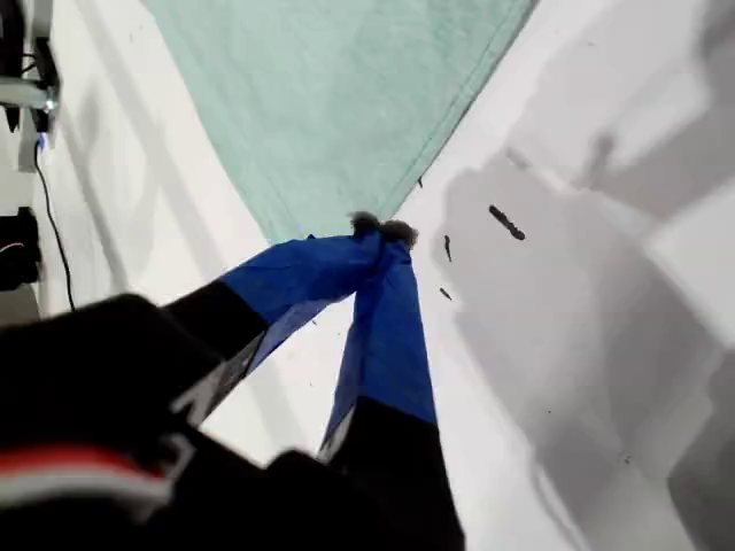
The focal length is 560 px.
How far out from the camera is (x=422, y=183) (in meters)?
0.209

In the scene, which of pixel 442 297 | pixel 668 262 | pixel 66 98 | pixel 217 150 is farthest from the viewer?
pixel 66 98

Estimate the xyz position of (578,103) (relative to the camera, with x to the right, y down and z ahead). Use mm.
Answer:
(62, -50, 165)

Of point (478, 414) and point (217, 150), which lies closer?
point (478, 414)

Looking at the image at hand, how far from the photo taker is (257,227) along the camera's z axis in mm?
299

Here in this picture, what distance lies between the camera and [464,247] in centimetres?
20.2

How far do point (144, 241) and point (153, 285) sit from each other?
0.032m

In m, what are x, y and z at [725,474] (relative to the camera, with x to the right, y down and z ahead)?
(0.093, 0.052, 0.147)

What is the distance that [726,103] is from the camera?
0.137m

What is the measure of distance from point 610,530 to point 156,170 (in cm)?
32.7

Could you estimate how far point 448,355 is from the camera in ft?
0.705

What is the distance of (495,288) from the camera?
19.5 centimetres

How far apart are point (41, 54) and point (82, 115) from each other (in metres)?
0.110

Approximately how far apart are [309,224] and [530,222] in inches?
4.38

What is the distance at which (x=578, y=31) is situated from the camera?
0.161 metres

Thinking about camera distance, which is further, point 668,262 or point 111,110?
point 111,110

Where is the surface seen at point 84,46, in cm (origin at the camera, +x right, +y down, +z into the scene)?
(-21.5, -17.7, 43.8)

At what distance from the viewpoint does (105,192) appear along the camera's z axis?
450 millimetres

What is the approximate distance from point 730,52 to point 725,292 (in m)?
0.058

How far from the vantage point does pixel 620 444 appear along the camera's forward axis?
170 mm

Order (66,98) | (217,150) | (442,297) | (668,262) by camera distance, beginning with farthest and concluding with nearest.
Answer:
(66,98), (217,150), (442,297), (668,262)

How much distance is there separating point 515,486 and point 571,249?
87 mm

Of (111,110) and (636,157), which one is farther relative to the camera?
(111,110)
